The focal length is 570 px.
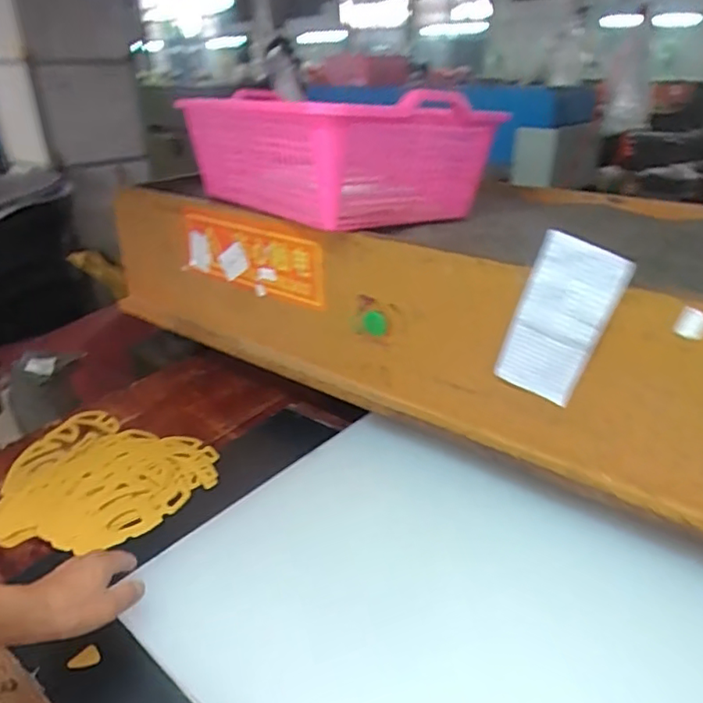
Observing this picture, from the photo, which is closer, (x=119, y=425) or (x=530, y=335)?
(x=530, y=335)

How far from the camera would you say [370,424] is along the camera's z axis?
37.17 inches

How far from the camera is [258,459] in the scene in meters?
0.949

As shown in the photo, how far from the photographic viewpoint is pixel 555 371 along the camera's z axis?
71.7 centimetres

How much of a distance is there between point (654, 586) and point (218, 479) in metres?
0.629

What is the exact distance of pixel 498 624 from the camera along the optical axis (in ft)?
2.469

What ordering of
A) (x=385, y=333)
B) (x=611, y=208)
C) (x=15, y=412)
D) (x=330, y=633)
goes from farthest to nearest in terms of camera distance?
(x=15, y=412)
(x=611, y=208)
(x=385, y=333)
(x=330, y=633)

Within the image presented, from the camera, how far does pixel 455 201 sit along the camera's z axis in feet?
3.111

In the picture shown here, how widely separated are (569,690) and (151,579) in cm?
53.0

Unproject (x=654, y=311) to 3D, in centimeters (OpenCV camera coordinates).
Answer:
(33.2, -4.4, 62.3)

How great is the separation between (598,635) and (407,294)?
1.638ft

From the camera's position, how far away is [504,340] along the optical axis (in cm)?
77.5

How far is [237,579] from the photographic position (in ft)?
2.637

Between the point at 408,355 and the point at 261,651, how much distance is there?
471mm

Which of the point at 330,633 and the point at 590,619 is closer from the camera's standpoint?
the point at 590,619

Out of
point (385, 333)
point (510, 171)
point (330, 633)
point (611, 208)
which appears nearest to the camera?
point (330, 633)

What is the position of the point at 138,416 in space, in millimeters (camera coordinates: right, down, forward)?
(-406, 124, 1085)

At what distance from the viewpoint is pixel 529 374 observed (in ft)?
2.410

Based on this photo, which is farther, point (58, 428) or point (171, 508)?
point (58, 428)

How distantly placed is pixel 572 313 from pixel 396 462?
35.3 cm

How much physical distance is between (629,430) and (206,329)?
2.829 feet

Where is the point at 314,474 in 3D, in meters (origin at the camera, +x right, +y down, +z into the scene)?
(-0.058, 0.194, 0.896)

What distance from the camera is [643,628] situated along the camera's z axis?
0.666 metres
